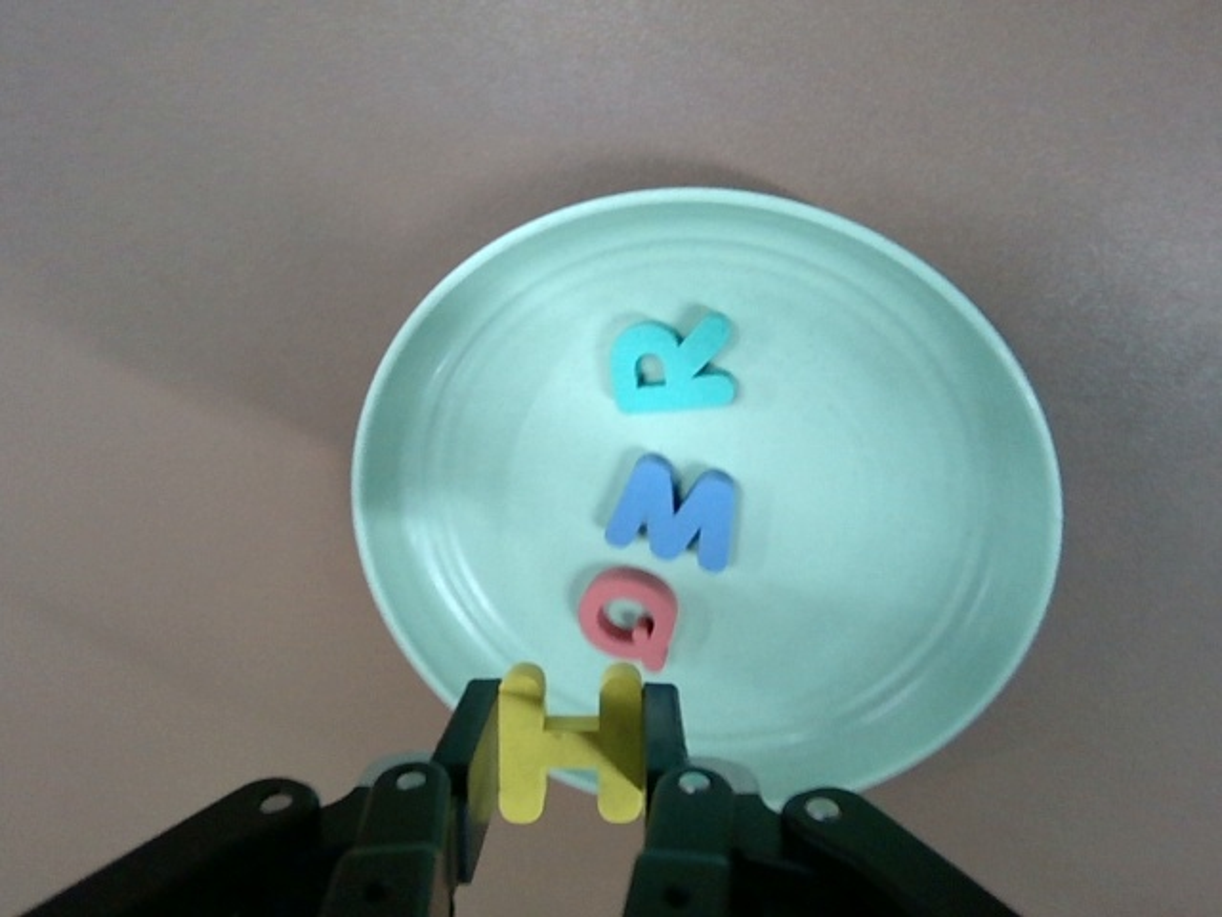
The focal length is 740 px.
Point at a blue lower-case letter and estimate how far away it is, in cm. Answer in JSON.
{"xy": [701, 520], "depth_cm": 22.3}
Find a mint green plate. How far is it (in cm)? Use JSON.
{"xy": [875, 602], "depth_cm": 23.3}
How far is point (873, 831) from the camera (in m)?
0.10
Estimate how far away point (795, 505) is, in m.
0.23
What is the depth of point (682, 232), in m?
0.19
